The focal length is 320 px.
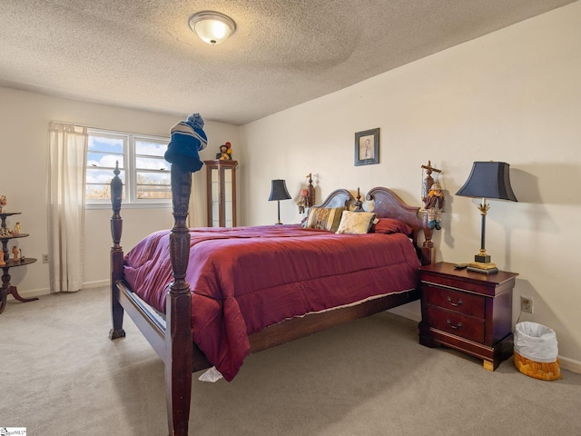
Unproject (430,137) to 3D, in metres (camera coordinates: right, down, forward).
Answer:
(1.32, -0.76, 3.00)

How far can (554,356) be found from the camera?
2.04 m

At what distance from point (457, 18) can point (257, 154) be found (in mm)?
3493

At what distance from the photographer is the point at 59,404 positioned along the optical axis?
178 cm

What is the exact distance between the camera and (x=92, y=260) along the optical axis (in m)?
4.33

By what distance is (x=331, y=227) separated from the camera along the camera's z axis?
11.1 ft

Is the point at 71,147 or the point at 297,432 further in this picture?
the point at 71,147

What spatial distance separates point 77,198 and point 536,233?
494 cm

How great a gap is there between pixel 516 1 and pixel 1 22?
12.2 ft

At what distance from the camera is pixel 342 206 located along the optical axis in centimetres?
373

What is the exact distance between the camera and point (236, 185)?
5699 mm

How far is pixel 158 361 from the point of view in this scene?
2281mm

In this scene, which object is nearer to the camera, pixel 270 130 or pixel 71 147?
pixel 71 147

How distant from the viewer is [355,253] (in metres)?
2.34

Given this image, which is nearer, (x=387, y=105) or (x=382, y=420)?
(x=382, y=420)

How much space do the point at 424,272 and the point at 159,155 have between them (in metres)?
4.16

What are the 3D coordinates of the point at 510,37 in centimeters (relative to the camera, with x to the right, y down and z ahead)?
(171, -140, 248)

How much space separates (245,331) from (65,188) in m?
3.76

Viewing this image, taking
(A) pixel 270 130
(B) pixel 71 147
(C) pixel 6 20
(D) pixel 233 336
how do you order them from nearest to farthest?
(D) pixel 233 336
(C) pixel 6 20
(B) pixel 71 147
(A) pixel 270 130

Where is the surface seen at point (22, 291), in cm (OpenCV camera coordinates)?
(-327, 89, 389)

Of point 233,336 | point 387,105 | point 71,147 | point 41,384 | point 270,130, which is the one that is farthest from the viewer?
point 270,130

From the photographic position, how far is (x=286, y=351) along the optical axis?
2449 millimetres

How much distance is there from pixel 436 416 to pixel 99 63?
153 inches
